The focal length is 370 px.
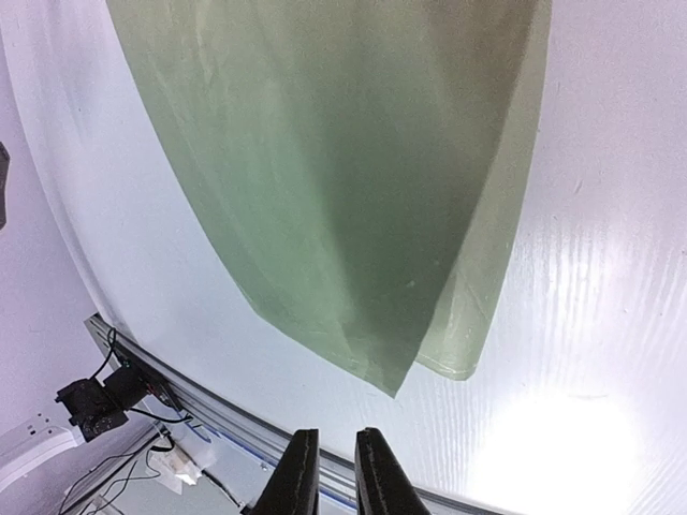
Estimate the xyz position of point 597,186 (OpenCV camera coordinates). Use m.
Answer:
(0.080, -0.022, 0.093)

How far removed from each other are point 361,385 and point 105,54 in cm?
28.7

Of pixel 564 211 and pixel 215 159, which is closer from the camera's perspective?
pixel 564 211

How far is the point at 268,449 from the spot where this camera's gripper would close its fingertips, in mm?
309

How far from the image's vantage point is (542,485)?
0.169m

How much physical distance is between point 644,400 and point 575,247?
0.082 m

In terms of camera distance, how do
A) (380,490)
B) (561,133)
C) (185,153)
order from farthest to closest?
(185,153) > (561,133) > (380,490)

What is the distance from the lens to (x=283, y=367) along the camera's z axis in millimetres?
259

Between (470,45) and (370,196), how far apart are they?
0.069 metres

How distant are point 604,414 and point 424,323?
97 millimetres

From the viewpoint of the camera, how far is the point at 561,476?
15.7 centimetres

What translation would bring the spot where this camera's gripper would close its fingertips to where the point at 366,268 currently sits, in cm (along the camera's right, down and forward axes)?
(1.1, -4.7, 7.0)

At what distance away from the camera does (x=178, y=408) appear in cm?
49.3

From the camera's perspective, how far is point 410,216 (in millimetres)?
137

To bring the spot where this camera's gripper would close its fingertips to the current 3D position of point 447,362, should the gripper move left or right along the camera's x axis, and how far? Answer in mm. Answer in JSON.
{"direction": "right", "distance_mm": 50}

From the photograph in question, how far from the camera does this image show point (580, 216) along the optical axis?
100 millimetres

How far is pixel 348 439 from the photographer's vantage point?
0.264 meters

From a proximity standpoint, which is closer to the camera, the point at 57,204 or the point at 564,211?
the point at 564,211

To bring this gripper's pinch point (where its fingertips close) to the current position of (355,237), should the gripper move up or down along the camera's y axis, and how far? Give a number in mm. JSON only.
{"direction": "up", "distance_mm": 60}

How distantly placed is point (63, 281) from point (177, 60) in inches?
23.53

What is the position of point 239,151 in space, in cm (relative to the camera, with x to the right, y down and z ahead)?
(-4.7, -5.2, 17.3)

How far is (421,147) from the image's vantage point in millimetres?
120

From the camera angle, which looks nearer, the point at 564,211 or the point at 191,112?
the point at 564,211

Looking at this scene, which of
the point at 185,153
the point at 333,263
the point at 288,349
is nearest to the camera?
the point at 333,263

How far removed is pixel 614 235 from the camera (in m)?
0.096

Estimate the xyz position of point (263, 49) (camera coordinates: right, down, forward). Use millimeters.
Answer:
(-30, -86, 135)

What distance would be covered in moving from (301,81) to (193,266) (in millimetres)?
175
